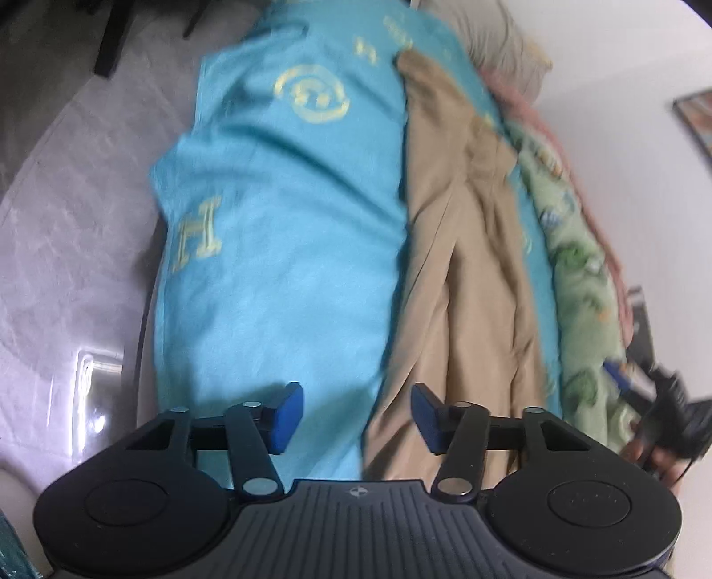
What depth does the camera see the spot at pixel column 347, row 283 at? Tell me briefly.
Roughly 0.204 meters.
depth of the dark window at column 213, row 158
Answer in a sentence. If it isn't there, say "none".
none
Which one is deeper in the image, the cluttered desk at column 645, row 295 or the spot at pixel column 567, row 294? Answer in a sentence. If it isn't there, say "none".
none
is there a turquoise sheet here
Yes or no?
Yes.
